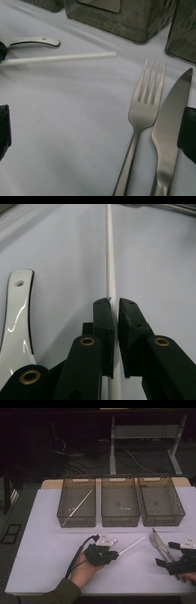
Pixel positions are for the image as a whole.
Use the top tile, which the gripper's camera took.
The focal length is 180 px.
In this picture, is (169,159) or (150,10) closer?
(169,159)

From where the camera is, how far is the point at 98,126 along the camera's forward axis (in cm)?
15.7

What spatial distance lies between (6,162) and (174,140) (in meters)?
0.14

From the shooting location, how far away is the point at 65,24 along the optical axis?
275 mm

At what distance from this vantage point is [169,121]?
0.503 ft

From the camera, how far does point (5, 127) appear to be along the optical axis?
0.250ft

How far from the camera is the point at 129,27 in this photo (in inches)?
8.67

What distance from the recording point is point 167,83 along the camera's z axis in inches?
7.24

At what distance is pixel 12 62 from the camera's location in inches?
8.37

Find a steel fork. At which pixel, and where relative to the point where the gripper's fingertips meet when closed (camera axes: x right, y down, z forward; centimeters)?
(144, 101), offset (4.8, -0.3, 5.8)

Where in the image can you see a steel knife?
[170,110]

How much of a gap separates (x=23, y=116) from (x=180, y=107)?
14.3cm

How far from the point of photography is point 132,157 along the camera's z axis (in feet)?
0.45

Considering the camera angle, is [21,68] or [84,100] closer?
[84,100]

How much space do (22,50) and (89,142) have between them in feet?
0.57

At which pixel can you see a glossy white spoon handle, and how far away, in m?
(36, 40), 0.233 m

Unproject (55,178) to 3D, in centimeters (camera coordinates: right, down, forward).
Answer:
(-3.2, 6.0, 13.0)

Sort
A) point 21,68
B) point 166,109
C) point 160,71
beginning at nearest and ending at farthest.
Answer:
point 166,109
point 160,71
point 21,68

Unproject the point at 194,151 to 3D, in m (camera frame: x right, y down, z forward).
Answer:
(0.041, 0.023, 0.081)

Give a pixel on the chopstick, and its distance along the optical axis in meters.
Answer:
(58,58), 0.222 meters

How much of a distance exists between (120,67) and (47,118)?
98mm
